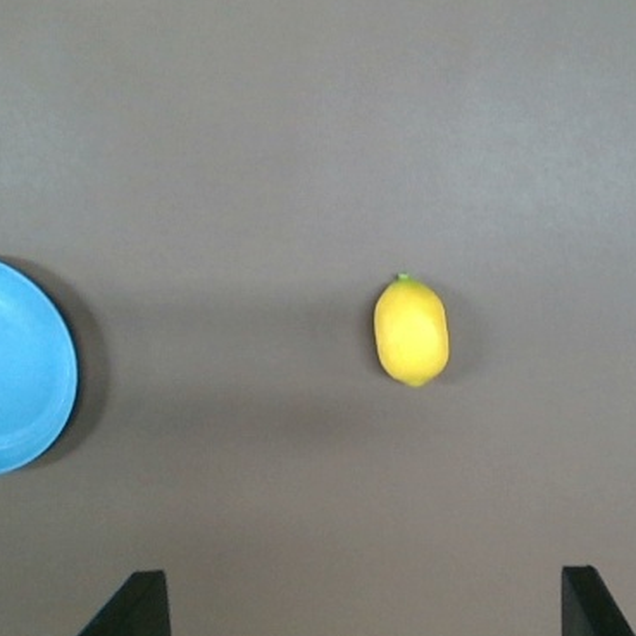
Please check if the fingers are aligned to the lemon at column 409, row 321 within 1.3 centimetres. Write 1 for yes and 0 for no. 0
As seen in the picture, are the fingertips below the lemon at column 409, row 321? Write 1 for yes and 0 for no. 1.
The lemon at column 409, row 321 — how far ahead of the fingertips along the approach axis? It's 14.3 inches.
